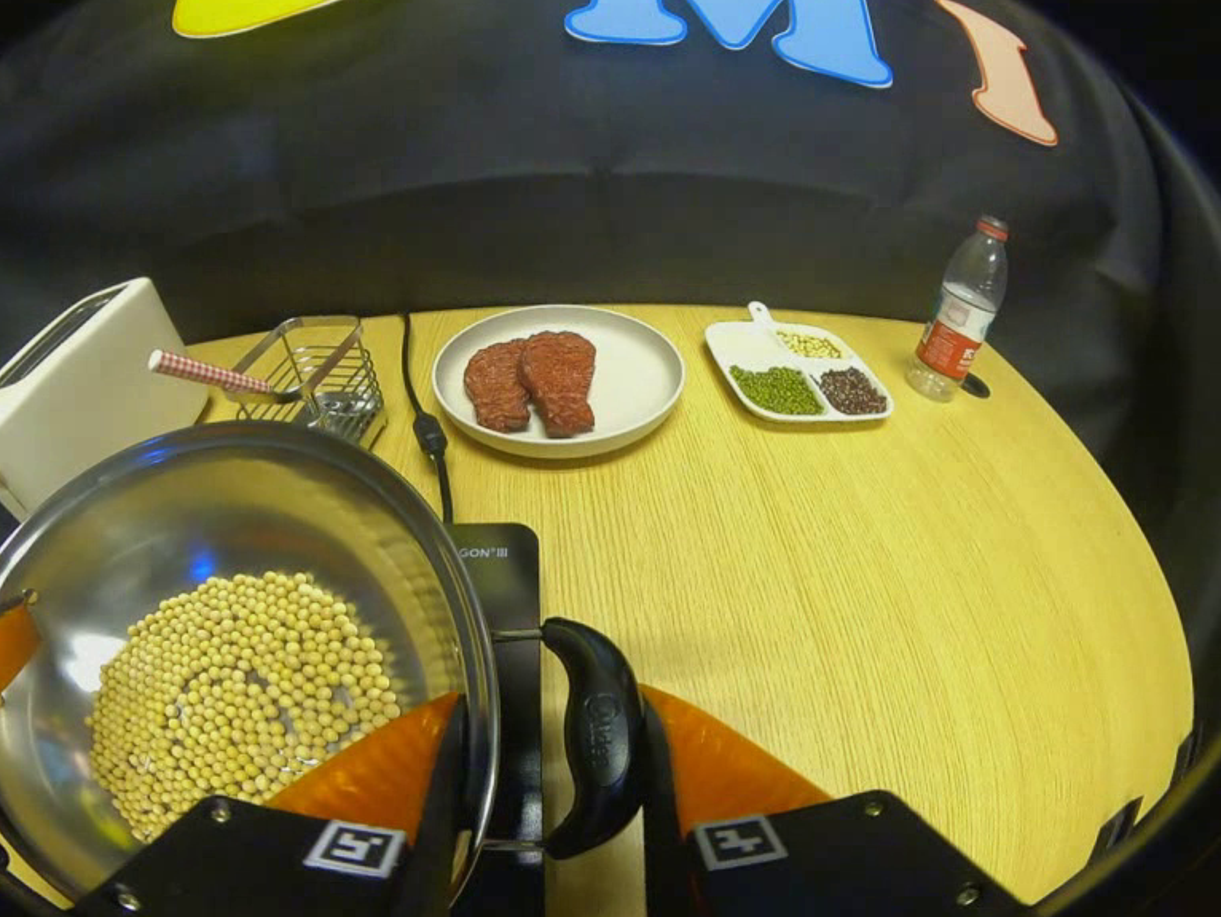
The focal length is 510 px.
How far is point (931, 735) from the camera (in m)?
0.193
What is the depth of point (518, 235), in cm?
45.3
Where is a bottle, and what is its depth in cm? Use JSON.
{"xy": [949, 329], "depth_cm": 34.3}
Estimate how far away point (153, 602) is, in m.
0.200
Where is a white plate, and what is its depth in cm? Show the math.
Pixel: (636, 381)
Endpoints: (434, 381), (684, 381)
Span in the image = 684 - 434 = 250 px
Physical span ≈ 20.2 cm
Depth = focal length × physical span / span in the image = 510 × 20.2 / 250 = 41.2 cm
